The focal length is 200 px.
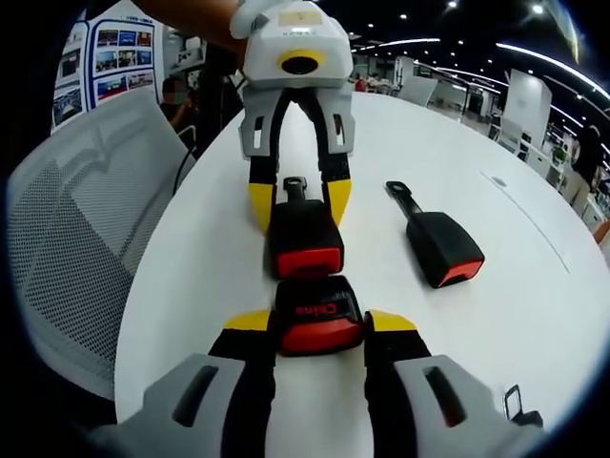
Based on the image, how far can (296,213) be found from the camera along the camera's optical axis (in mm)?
165

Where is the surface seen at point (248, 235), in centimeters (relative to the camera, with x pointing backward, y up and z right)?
(-18.5, -0.9, -6.0)

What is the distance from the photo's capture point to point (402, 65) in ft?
12.762

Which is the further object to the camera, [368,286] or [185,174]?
[185,174]

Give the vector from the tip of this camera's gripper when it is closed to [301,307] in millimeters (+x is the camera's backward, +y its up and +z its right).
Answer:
(20, 17, -9)

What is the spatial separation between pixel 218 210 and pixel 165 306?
0.125 m

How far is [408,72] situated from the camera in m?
3.995

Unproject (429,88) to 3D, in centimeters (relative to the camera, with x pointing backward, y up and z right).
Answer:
(-101.5, 99.4, 85.3)

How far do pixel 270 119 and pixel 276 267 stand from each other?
0.116 m

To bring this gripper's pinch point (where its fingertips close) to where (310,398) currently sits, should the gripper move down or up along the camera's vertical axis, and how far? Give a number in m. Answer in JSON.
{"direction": "down", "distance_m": 0.037}

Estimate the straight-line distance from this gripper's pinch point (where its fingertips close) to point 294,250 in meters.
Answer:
0.049

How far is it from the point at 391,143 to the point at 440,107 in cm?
594.6

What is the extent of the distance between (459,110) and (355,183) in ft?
19.914

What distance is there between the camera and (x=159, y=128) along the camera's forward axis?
0.861 ft

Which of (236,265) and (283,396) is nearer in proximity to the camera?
(283,396)

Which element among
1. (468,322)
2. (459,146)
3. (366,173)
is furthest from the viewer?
(459,146)

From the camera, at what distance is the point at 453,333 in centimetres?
10.6

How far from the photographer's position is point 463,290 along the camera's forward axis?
0.435 feet

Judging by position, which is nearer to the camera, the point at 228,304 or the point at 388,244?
the point at 228,304

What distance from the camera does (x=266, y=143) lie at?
0.153 m

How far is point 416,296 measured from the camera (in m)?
0.135

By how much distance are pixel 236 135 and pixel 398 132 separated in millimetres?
426

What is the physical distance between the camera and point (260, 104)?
0.140 metres

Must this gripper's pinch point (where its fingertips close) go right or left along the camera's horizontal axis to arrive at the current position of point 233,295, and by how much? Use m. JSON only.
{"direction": "left", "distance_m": 0.062}

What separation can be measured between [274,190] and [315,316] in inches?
4.37

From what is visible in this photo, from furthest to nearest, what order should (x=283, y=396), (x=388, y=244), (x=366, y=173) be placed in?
1. (x=366, y=173)
2. (x=388, y=244)
3. (x=283, y=396)

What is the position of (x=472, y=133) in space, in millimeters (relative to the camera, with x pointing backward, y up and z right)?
(-611, 414, 717)
